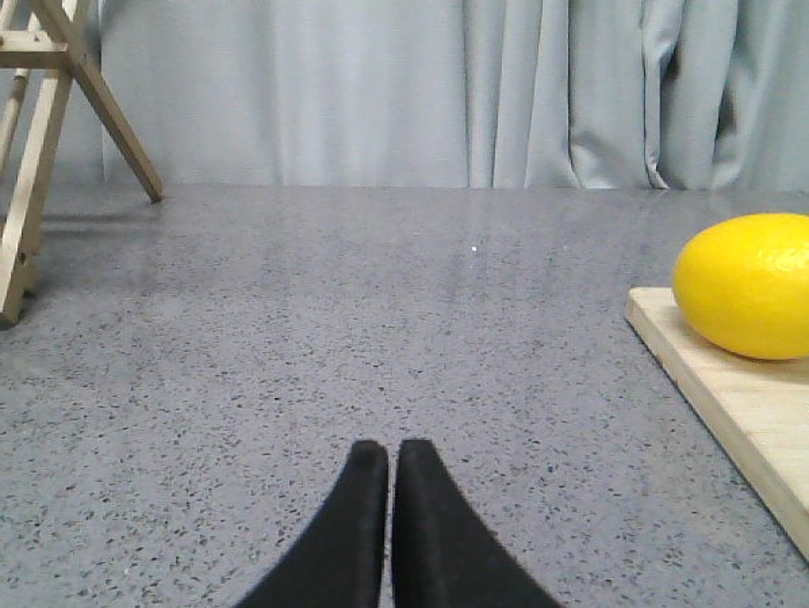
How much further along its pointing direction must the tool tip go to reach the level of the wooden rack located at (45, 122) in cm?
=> 33.2 centimetres
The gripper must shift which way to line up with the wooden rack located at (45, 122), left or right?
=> Left
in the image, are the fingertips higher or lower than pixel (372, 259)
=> Lower
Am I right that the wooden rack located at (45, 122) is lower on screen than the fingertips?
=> No
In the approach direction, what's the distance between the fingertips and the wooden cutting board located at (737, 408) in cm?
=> 13.9 centimetres
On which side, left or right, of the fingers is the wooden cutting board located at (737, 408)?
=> Right
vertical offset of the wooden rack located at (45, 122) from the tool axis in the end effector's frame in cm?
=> 2.8 centimetres up
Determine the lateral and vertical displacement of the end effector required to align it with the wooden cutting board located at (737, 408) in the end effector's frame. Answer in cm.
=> 14.1 centimetres right and 6.5 centimetres down
